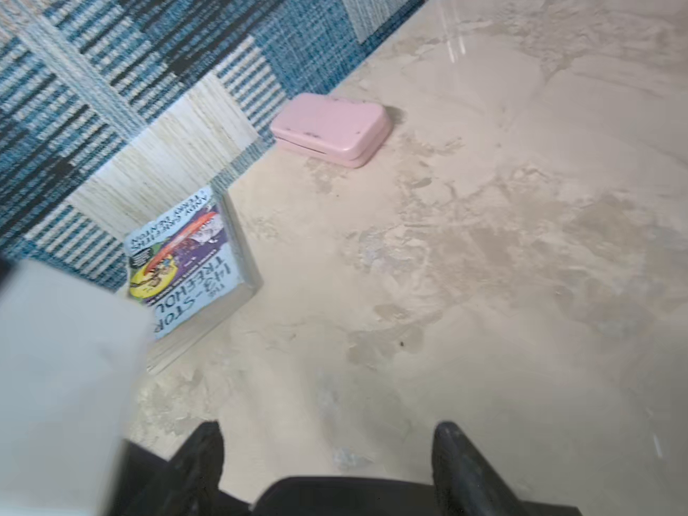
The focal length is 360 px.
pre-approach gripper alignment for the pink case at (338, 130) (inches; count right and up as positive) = [0.6, 0.7]
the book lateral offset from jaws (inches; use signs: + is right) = -5.4
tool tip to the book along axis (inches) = 10.2
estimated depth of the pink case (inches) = 14.9
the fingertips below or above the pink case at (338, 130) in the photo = below
